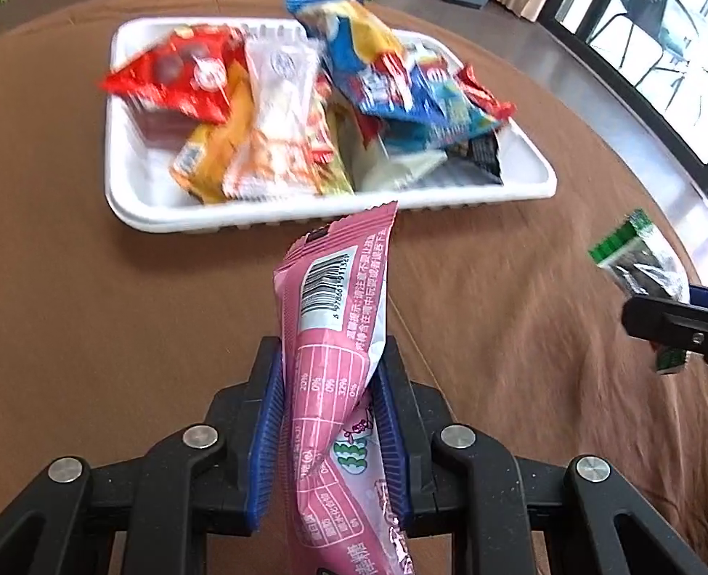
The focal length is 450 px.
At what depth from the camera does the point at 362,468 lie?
0.088 metres

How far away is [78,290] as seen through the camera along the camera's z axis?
177mm

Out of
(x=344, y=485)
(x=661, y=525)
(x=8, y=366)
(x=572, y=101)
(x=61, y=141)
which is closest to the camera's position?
(x=661, y=525)

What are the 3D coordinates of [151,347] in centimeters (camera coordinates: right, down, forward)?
(-8.5, 2.7, 17.7)

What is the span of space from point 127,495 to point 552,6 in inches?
136.96

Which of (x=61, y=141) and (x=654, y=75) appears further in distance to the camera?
(x=654, y=75)

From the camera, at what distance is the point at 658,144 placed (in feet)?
6.876

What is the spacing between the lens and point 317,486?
8.5 centimetres

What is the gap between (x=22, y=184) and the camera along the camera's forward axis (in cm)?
19.0

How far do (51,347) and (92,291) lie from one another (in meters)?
0.033

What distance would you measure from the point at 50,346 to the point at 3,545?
0.138 m

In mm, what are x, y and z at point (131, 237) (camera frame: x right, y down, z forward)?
(-108, -23, 200)

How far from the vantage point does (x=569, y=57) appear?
2.381 meters

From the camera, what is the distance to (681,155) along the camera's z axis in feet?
6.810

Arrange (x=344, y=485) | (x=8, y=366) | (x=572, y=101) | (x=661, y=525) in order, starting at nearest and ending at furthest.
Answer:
(x=661, y=525), (x=344, y=485), (x=8, y=366), (x=572, y=101)

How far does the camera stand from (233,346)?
191 mm

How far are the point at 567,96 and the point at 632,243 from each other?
2.181 meters

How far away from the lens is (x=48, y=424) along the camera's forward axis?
14.2 cm

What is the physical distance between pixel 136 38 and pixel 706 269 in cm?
213.4

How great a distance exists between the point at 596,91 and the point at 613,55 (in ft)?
1.953

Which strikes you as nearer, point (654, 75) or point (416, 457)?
point (416, 457)

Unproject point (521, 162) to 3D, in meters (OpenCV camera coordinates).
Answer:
(0.119, -0.086, 0.296)

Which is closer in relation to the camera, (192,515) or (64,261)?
(192,515)
